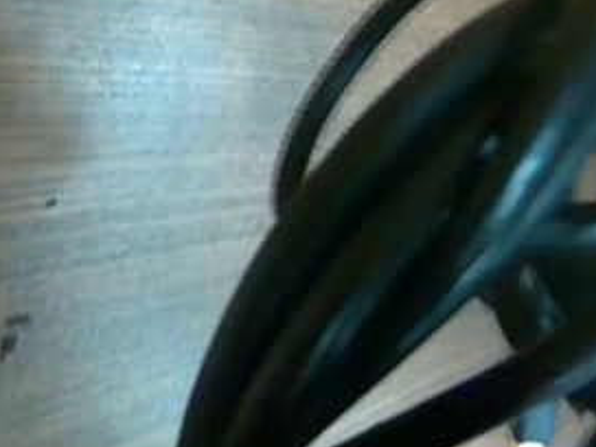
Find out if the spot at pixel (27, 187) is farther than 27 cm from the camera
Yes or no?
no
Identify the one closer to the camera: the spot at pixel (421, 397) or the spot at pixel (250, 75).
the spot at pixel (250, 75)
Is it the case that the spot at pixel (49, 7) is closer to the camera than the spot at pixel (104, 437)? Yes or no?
yes
